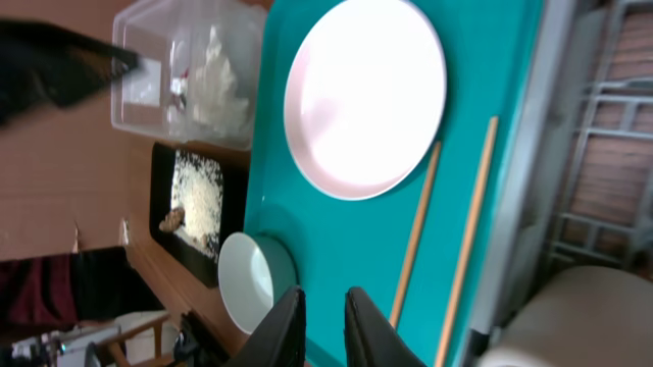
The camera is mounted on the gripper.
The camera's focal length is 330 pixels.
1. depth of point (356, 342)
I'd say 7 centimetres.
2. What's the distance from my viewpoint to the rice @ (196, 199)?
Depth: 58 centimetres.
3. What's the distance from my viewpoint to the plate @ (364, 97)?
Looks like 32 centimetres.
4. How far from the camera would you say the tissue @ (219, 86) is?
Maybe 43 centimetres.
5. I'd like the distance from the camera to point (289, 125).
Approximately 38 centimetres.
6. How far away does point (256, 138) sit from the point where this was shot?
43 centimetres, roughly.
